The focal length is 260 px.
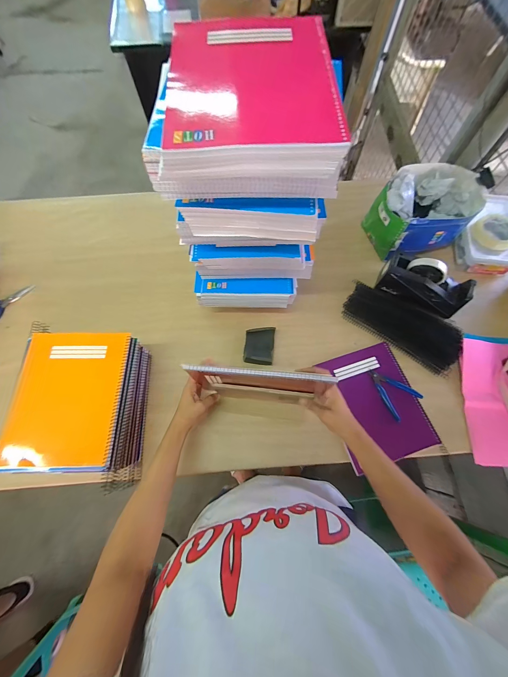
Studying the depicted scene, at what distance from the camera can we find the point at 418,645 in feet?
0.530

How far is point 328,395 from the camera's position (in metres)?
0.468

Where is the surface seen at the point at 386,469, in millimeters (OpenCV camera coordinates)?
(203, 200, 390)

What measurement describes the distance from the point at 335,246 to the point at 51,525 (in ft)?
7.298

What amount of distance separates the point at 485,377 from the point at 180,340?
778 millimetres

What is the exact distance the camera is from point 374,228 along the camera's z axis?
73.0 centimetres

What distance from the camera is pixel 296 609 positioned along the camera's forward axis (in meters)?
0.183

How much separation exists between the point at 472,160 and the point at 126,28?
2.249 meters

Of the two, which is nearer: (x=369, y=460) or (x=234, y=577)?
(x=234, y=577)

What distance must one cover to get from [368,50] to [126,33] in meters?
1.537

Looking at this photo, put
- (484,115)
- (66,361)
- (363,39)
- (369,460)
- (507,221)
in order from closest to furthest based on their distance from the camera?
(369,460)
(66,361)
(507,221)
(484,115)
(363,39)

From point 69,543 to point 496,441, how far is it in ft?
6.716

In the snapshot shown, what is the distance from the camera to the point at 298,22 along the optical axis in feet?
1.106

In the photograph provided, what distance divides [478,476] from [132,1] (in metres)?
3.191

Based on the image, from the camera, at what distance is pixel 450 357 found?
64.1 centimetres

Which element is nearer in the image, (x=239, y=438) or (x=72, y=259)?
(x=239, y=438)

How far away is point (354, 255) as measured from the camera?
2.505 feet

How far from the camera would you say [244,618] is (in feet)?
0.606

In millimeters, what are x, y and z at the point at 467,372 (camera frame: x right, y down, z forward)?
(550, 87, 658)

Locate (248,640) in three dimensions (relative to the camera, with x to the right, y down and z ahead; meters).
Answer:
(-0.004, 0.208, 0.176)

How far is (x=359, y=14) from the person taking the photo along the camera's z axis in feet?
4.725

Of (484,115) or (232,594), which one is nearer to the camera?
(232,594)

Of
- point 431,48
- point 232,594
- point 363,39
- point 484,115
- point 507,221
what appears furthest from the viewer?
point 363,39
